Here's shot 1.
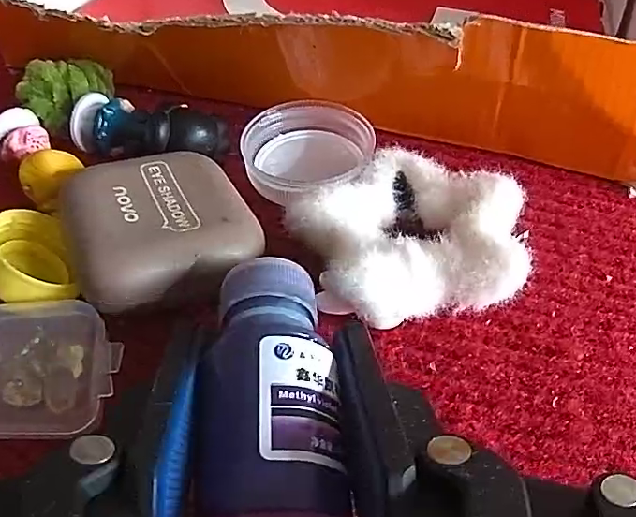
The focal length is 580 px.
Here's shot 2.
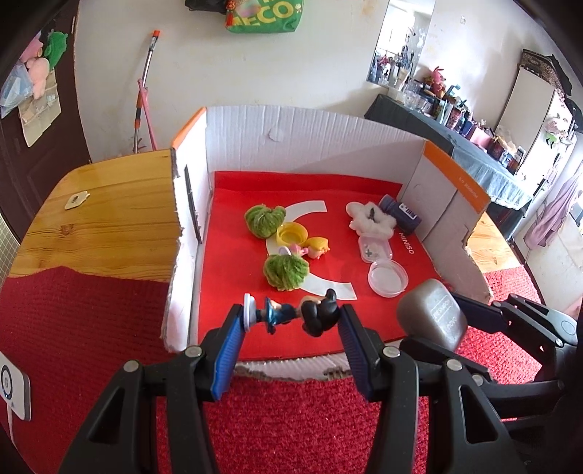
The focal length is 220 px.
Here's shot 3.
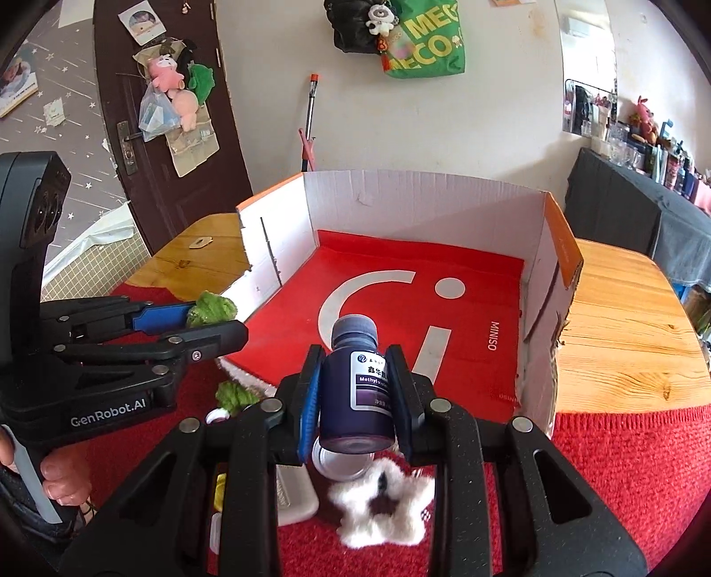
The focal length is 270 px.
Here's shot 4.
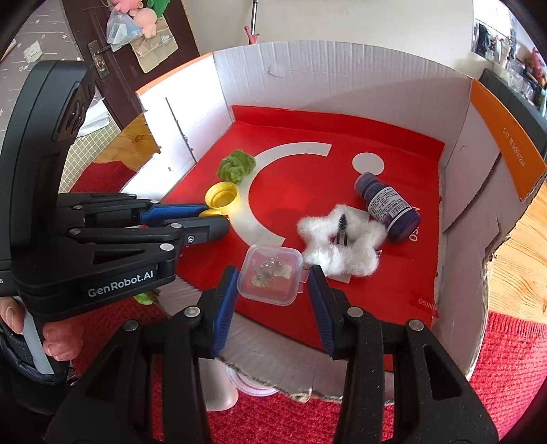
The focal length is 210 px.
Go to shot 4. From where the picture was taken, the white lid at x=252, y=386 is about 102 millimetres away.
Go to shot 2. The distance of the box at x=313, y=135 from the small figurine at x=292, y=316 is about 203 millimetres.
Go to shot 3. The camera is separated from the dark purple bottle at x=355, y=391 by 88 millimetres.
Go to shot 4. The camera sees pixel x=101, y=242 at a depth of 78 millimetres.
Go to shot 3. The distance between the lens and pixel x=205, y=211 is 1355 millimetres.
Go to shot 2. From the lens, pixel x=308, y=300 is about 113 millimetres away.
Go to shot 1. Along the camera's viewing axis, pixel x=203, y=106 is 195 millimetres out.
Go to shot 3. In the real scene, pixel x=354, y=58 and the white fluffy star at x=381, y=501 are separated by 1407 millimetres, point to point.
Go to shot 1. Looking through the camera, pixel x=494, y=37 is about 134 millimetres away.
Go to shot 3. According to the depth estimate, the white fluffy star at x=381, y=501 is 123 millimetres from the camera.
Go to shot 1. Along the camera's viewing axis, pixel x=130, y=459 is 77 millimetres out.
